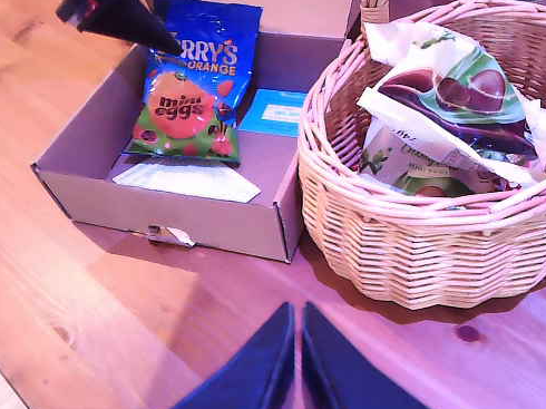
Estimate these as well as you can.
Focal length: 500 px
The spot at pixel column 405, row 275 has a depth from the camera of 29.0 cm.
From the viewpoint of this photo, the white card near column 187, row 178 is 44.6 cm away.
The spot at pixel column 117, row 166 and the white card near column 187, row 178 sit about 7.3 cm from each other.
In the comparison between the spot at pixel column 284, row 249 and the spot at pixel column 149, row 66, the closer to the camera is the spot at pixel column 284, row 249.
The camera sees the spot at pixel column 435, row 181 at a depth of 30.4 cm.
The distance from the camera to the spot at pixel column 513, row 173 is 26.6 cm.
